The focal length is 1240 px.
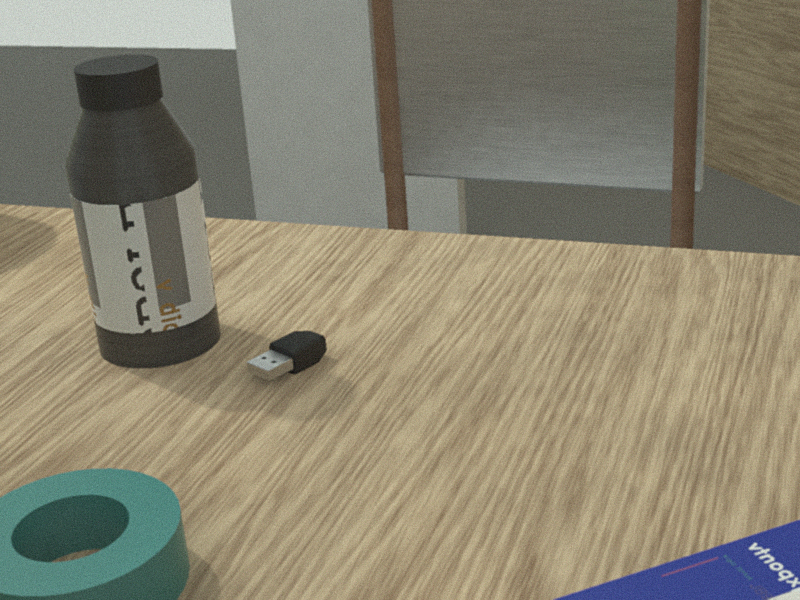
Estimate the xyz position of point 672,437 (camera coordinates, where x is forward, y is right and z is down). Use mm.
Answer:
(400, 88, 44)

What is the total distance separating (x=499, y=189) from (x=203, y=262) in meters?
2.870

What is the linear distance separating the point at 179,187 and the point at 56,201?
10.284ft

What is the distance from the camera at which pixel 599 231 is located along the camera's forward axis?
2985 millimetres

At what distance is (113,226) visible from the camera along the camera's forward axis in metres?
0.445

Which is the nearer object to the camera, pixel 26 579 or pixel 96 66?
pixel 26 579

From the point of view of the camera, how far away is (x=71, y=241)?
1.962 ft

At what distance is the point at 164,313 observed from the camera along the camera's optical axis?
461 mm

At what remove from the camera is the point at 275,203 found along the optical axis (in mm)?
2879

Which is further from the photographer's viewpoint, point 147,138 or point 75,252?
point 75,252

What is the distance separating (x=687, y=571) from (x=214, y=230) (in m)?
0.340

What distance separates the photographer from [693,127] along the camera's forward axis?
1.469 m

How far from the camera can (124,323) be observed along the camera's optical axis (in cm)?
46.2

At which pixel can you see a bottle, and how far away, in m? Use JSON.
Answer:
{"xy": [140, 218], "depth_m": 0.444}

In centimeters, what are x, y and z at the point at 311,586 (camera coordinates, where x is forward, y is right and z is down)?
(34.1, -2.4, 7.9)

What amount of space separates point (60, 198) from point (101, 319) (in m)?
3.132

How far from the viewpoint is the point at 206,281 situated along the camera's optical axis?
47.2cm
